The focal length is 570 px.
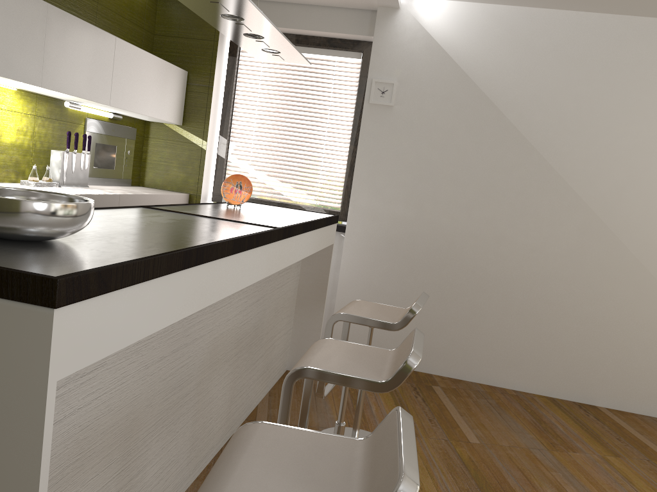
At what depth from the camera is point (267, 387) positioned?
3531 mm

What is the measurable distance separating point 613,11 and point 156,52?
135 inches

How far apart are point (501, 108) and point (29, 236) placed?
355 centimetres

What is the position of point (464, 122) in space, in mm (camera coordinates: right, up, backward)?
(995, 906, -4154)

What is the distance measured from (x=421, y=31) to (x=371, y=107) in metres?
0.65

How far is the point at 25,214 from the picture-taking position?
1.22 metres

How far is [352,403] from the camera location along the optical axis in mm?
3572

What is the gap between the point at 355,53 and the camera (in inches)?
178

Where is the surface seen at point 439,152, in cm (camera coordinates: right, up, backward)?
(82, 69, -421)

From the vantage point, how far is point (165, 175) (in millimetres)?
4733

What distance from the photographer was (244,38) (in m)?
2.78

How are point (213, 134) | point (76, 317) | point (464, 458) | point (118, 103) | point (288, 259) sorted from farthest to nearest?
point (213, 134) → point (118, 103) → point (464, 458) → point (288, 259) → point (76, 317)

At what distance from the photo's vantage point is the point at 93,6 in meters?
3.82

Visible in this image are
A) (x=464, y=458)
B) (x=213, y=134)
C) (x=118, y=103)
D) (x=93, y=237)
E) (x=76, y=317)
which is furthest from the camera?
(x=213, y=134)

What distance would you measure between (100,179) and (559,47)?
3.42m

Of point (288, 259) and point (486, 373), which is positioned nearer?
point (288, 259)

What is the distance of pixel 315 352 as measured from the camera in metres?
2.07

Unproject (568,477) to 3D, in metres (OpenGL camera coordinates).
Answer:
(1.26, -1.22, -2.98)

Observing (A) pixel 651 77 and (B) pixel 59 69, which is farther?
(A) pixel 651 77

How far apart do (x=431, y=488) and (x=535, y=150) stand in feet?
8.24

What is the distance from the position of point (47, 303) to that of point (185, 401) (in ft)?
4.37

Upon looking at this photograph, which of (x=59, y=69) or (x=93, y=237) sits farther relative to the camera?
(x=59, y=69)

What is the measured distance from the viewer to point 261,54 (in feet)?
10.2
